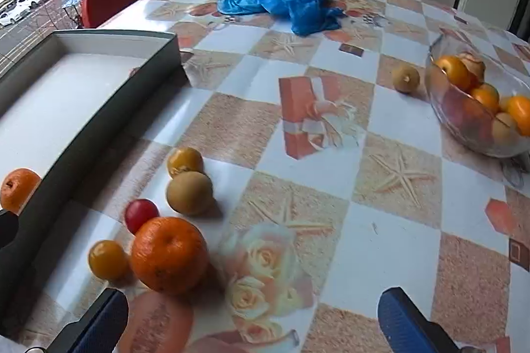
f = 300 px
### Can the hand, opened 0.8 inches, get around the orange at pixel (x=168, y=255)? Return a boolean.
False

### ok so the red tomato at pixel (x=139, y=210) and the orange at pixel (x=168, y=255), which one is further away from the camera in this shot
The red tomato.

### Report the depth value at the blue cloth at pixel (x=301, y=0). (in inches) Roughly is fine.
11 inches.

